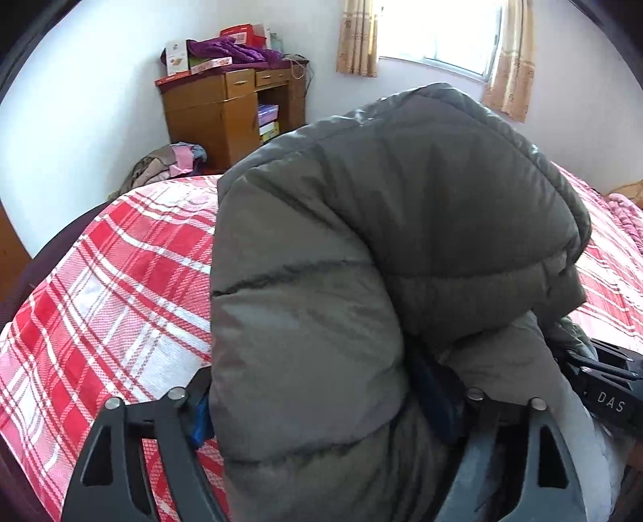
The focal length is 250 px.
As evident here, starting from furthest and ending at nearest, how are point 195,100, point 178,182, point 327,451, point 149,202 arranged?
1. point 195,100
2. point 178,182
3. point 149,202
4. point 327,451

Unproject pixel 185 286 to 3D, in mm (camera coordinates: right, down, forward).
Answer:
(-103, 8, 165)

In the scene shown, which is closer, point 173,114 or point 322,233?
point 322,233

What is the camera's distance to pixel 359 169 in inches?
3.25

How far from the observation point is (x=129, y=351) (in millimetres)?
132

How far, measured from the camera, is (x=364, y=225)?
8.9cm

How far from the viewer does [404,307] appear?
0.098 m

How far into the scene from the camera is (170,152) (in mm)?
1067

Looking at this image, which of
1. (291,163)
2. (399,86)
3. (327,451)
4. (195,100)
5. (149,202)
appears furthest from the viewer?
(399,86)

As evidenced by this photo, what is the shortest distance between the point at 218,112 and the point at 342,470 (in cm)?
148.1

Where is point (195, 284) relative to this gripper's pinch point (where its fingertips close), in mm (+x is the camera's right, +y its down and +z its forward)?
(-94, -29, 35)

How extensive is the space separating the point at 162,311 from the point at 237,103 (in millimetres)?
1404

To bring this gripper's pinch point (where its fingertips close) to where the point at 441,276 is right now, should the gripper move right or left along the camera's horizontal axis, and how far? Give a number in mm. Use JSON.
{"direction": "right", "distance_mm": 46}

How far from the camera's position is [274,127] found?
64.19 inches

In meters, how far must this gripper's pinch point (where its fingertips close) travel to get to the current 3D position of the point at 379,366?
0.054

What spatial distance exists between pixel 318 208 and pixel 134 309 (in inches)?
6.79

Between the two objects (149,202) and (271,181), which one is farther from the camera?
(149,202)

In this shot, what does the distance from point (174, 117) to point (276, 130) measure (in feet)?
2.671

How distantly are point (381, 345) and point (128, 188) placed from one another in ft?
5.010

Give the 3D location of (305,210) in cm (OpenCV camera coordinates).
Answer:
(-0.7, -2.4, 8.9)

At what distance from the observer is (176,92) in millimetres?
967

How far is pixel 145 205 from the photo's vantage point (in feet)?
0.771

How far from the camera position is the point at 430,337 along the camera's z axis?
10.1 cm

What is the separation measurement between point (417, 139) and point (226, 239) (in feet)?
0.263

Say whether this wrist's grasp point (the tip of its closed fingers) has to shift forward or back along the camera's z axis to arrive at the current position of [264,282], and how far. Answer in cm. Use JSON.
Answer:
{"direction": "back", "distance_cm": 4.8}

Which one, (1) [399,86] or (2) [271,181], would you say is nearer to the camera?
(2) [271,181]

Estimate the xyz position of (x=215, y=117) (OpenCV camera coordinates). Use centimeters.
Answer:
(-59.7, -87.6, 106.5)
